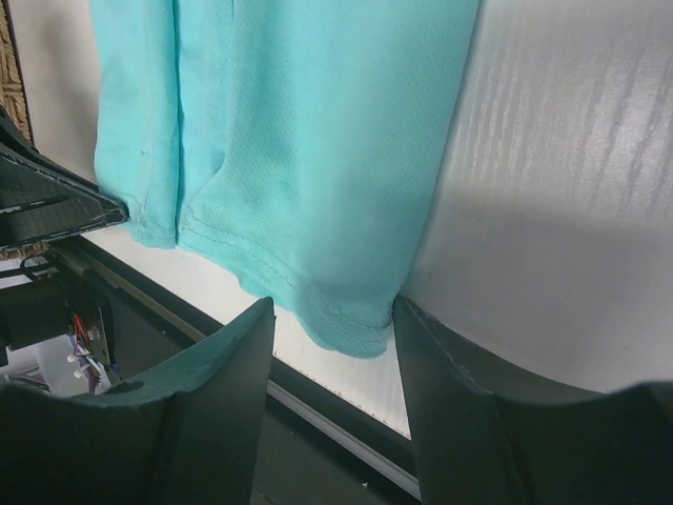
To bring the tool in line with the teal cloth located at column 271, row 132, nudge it left.
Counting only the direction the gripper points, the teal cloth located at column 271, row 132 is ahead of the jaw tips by 5.5 cm.
